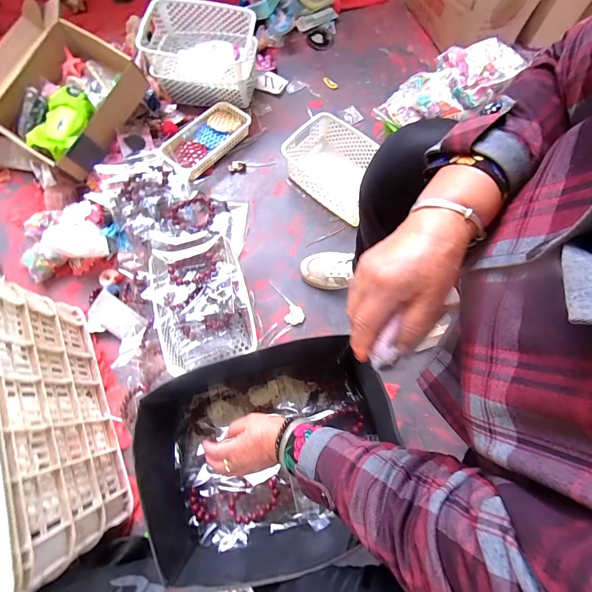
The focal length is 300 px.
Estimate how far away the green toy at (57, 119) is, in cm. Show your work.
Opposite edges: (81, 89), (43, 152)
Actual size ~ 18.9 cm
Apparent size = sqrt((81 - 43)**2 + (152 - 89)**2) = 74 px
Distance from the camera = focal length * actual size / apparent size = 300 * 18.9 / 74 = 76.6 cm
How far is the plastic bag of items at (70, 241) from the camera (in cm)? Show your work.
Opposite edges: (22, 256), (119, 228)
Actual size ~ 25.2 cm
Apparent size = sqrt((119 - 22)**2 + (256 - 228)**2) = 101 px
Distance from the camera = focal length * actual size / apparent size = 300 * 25.2 / 101 = 74.9 cm
